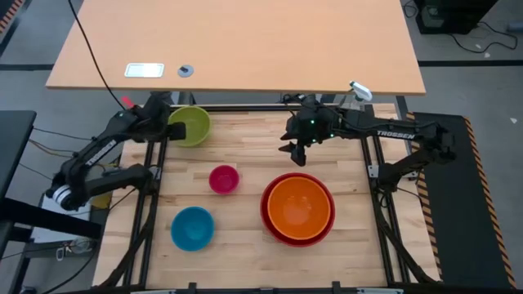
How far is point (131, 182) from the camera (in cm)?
88.2
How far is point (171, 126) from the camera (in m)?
0.901
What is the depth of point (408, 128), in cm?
65.6
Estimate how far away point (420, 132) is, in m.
0.646
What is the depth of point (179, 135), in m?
0.880
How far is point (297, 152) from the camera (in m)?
0.758
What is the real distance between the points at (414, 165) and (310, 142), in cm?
32.4
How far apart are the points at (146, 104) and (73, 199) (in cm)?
31.9
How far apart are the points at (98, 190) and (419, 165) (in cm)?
95.6
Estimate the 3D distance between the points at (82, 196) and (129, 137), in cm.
19.5
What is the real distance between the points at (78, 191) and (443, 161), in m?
0.957
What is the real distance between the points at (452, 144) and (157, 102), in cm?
82.6
